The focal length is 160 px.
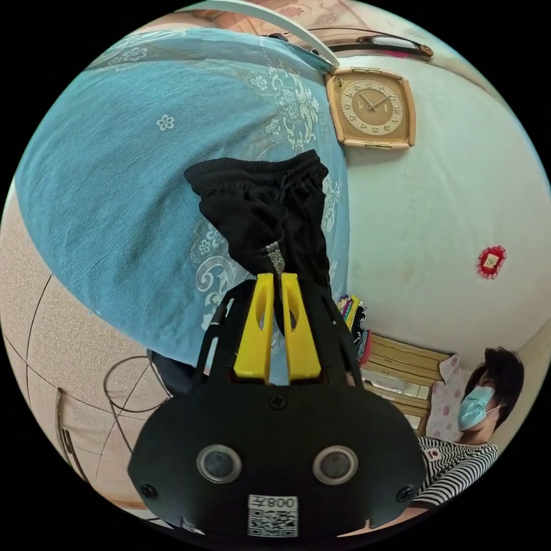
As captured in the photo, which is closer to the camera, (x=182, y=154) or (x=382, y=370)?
(x=182, y=154)

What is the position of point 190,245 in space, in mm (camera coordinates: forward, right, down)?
(213, -129, -51)

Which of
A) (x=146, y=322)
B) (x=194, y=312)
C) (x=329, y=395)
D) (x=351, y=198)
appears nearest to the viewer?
(x=329, y=395)

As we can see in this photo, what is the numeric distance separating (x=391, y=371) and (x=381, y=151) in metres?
2.116

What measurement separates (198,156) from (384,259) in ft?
4.178

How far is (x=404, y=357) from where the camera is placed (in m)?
1.475

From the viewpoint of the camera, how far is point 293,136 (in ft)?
1.086

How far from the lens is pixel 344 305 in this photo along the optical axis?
1312 millimetres

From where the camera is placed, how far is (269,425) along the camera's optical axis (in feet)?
0.130

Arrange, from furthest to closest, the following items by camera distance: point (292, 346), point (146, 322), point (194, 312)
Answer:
point (194, 312) > point (146, 322) > point (292, 346)

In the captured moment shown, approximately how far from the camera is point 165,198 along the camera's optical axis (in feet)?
0.521

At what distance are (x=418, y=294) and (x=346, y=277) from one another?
675 mm

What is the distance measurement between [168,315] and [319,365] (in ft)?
0.752

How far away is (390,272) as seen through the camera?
1.106m

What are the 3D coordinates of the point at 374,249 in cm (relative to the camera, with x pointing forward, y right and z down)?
(105.3, 70.6, -22.5)

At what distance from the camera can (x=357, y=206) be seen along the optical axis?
35.30 inches

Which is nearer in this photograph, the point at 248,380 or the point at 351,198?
the point at 248,380

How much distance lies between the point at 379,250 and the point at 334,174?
69.6 cm

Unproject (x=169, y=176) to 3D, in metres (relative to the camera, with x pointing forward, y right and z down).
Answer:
(0.150, -0.138, -0.130)

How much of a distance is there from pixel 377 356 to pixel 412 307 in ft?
2.702

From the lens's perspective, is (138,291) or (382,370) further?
(382,370)

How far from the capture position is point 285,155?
334 millimetres

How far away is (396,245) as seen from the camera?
0.924 m
